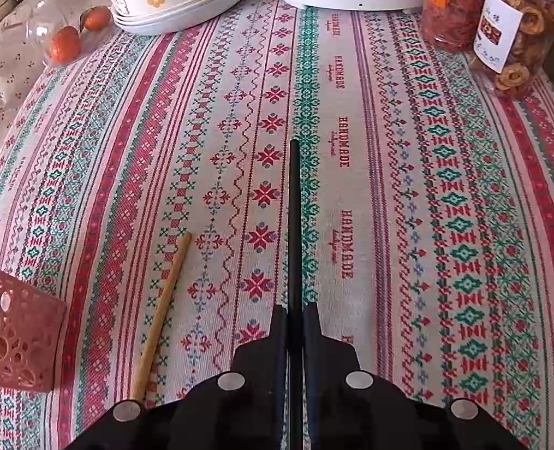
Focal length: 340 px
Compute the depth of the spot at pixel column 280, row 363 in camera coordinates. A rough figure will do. 87mm
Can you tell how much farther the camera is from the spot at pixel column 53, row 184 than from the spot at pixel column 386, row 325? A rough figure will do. 86mm
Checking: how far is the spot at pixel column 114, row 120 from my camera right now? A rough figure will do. 262mm
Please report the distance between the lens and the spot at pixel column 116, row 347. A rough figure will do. 177mm
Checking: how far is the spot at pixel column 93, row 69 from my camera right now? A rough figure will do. 312mm
